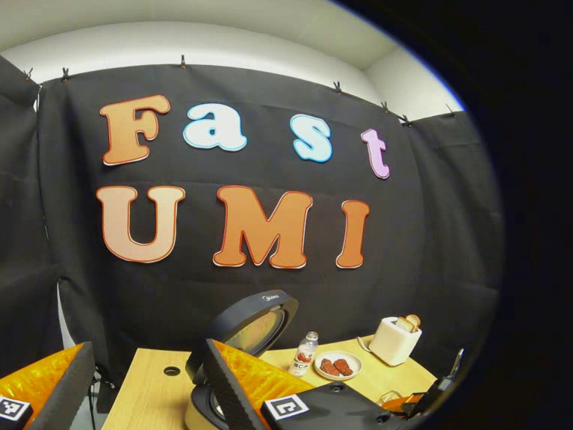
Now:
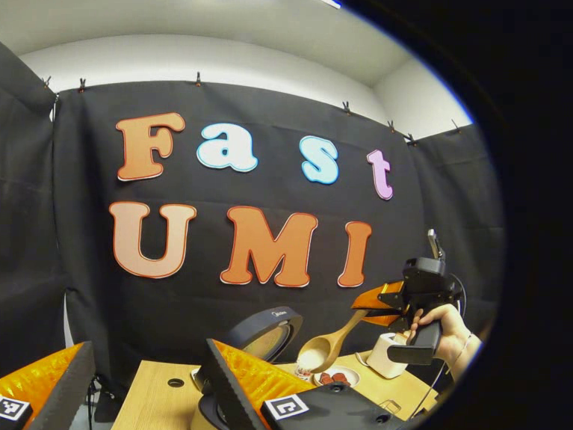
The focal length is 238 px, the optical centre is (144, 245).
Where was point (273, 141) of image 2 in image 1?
[263, 120]
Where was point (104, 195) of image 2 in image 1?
[91, 181]
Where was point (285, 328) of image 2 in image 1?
[279, 313]
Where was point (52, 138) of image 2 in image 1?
[36, 128]
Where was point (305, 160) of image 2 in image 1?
[297, 138]
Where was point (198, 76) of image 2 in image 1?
[182, 59]
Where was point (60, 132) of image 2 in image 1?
[45, 121]
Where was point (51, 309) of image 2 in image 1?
[43, 300]
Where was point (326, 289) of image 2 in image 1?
[324, 270]
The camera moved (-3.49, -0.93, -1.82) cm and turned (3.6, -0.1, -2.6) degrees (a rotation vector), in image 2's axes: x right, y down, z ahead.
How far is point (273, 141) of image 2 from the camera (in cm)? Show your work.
Same point in image 1: (263, 120)
Lens distortion: too large to triangulate
Depth by eye ≈ 74.8 cm
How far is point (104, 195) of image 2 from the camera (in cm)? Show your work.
Same point in image 1: (91, 181)
Lens distortion: too large to triangulate
Depth by eye ≈ 90.8 cm
